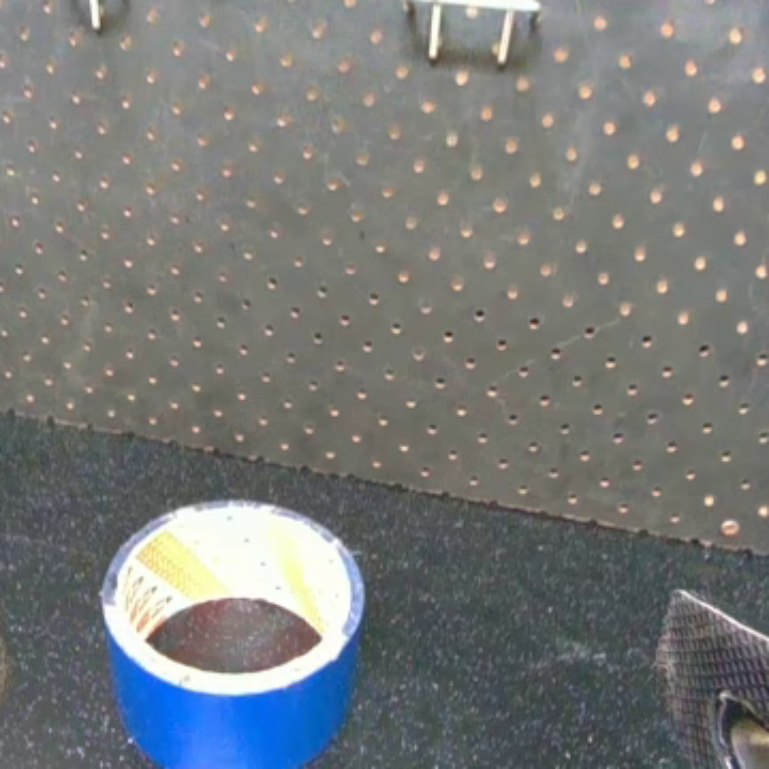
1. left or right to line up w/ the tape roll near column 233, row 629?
left
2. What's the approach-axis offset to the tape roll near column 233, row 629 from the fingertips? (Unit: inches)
5
